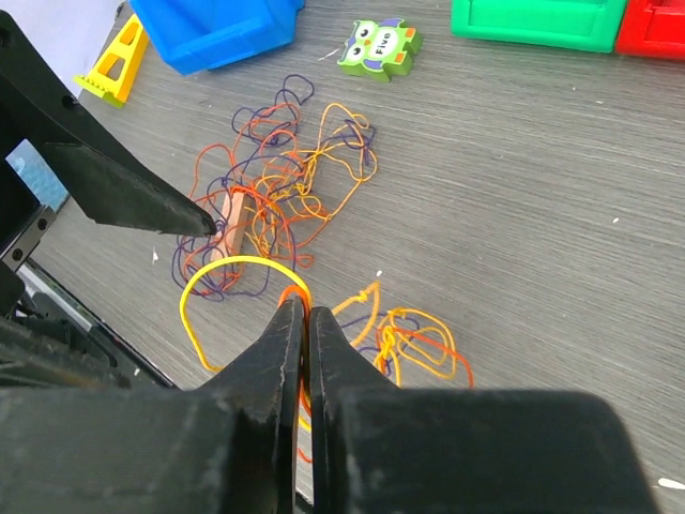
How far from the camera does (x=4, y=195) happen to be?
0.673ft

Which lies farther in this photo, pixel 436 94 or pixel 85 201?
pixel 436 94

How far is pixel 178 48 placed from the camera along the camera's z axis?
1.648 feet

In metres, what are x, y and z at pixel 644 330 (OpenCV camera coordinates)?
(0.191, 0.047, 0.302)

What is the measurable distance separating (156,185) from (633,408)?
1.004 ft

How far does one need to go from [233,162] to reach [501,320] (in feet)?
1.050

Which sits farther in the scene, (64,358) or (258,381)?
(64,358)

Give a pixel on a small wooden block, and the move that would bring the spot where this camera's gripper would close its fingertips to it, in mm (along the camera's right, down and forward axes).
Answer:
(233,220), offset (-98, -55, 314)

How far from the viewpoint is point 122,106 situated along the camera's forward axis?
62.4cm

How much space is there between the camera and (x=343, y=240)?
41.7 centimetres

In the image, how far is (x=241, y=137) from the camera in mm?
506

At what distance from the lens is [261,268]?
1.475ft

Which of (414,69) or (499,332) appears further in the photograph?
(414,69)

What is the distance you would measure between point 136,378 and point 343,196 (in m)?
0.297

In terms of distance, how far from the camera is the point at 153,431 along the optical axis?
0.032m

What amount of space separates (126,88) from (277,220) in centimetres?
34.8

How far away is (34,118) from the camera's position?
18.4 centimetres

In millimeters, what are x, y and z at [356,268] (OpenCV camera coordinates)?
(12, 10, 404)

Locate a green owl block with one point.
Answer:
[379,48]
